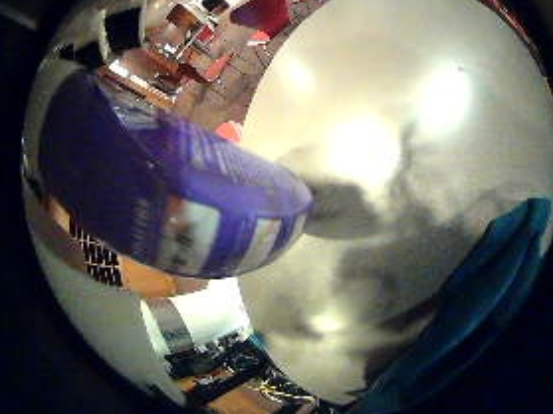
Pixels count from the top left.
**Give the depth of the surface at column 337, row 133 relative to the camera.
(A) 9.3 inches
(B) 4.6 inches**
B

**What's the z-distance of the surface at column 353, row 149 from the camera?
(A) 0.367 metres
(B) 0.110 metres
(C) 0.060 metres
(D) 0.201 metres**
B

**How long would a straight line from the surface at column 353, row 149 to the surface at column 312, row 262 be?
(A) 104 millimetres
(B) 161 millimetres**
A

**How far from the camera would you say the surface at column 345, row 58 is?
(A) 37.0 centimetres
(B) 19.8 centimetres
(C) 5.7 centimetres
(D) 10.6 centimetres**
D

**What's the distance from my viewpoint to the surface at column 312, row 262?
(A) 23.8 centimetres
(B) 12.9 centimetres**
B

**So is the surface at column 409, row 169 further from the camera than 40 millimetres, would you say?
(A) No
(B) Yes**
B

